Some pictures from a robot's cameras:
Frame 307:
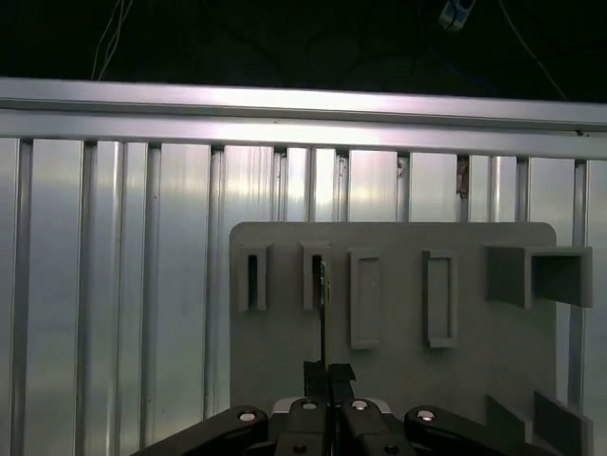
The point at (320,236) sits 232 millimetres from the camera.
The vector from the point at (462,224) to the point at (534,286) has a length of 62 millimetres.
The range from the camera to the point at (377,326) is 224 millimetres.
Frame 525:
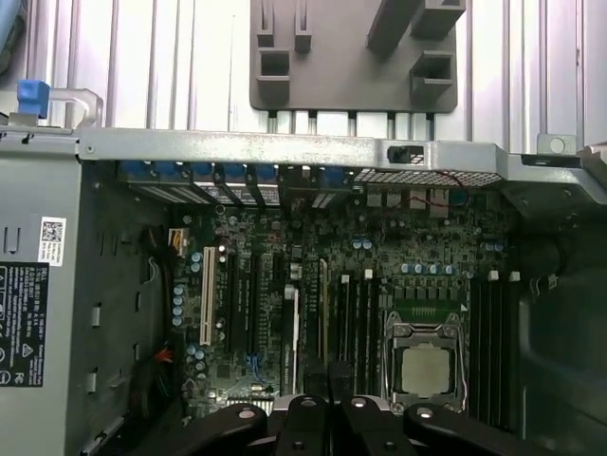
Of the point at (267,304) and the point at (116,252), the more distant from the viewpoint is the point at (267,304).
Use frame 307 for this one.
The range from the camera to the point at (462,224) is 236 millimetres.
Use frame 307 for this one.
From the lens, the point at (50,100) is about 232 millimetres away.
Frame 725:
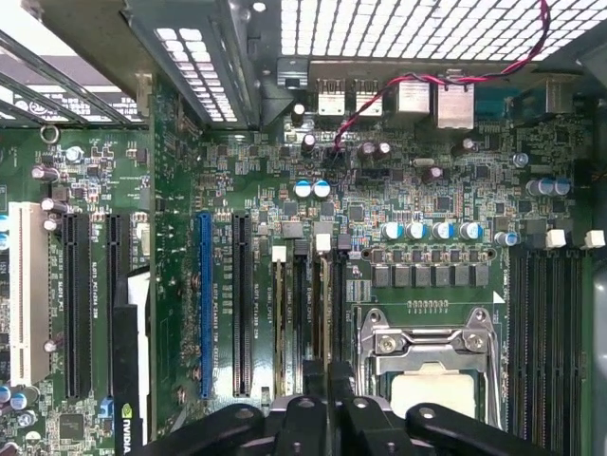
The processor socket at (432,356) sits 190 millimetres from the camera.
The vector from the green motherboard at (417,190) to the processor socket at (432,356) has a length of 85 millimetres.
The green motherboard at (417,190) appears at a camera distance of 195 millimetres.
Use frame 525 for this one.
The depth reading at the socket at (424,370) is 339 millimetres.
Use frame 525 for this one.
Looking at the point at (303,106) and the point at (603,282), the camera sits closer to the point at (603,282).
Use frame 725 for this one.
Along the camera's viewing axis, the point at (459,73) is 166 millimetres out.
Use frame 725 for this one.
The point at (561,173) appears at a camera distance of 199 millimetres.
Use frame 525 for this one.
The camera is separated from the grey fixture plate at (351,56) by 372 millimetres.
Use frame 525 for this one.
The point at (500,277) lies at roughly 346 millimetres from the camera.
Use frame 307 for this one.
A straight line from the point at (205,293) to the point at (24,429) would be 142 millimetres long.
